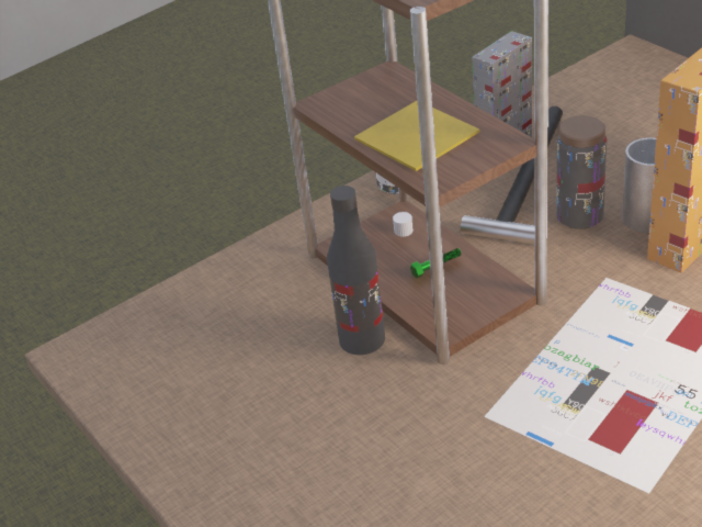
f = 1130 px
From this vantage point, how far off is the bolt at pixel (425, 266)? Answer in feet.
The bolt at pixel (425, 266) has a depth from the camera of 5.0 feet.
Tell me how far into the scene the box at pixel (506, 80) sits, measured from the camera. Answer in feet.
The box at pixel (506, 80) is at a depth of 5.5 feet.
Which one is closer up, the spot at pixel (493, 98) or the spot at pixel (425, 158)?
In the depth comparison of the spot at pixel (493, 98) and the spot at pixel (425, 158), the closer one is the spot at pixel (425, 158).
